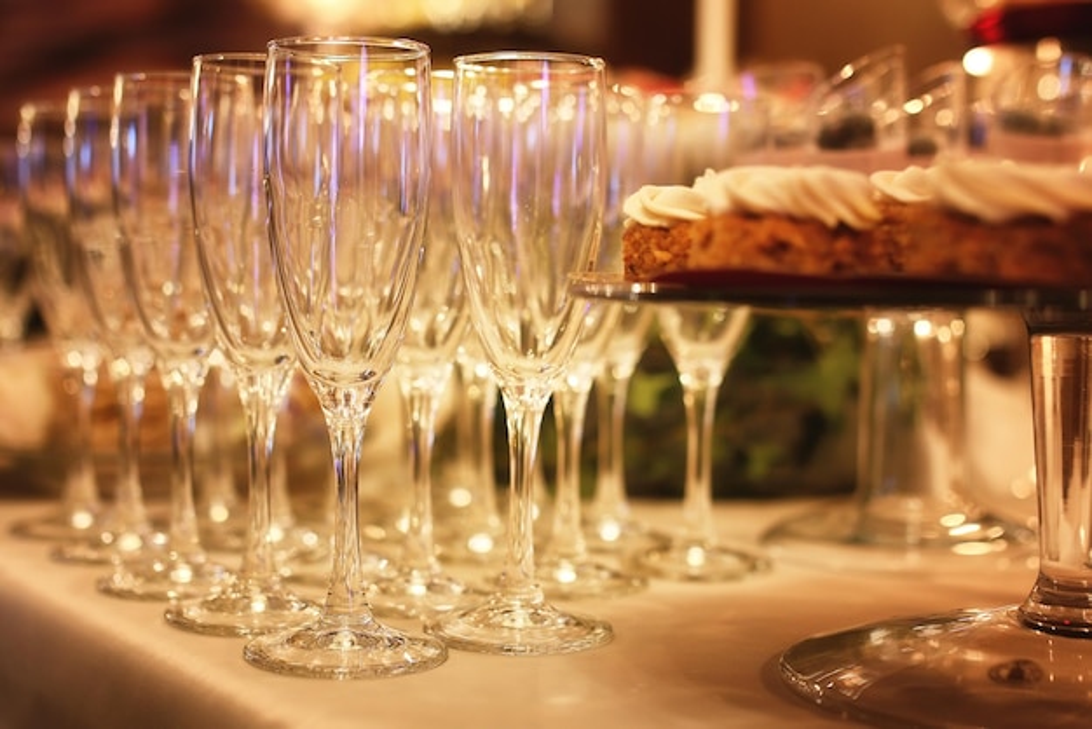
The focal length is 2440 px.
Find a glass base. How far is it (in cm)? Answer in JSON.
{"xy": [899, 541], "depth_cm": 107.1}
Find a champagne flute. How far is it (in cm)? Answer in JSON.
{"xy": [344, 293], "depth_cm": 78.9}
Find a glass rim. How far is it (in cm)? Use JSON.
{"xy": [349, 42], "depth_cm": 79.9}
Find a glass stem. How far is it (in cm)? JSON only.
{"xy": [348, 513], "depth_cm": 81.8}
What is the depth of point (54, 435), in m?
1.174
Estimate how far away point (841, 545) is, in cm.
105.7
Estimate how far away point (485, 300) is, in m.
0.816
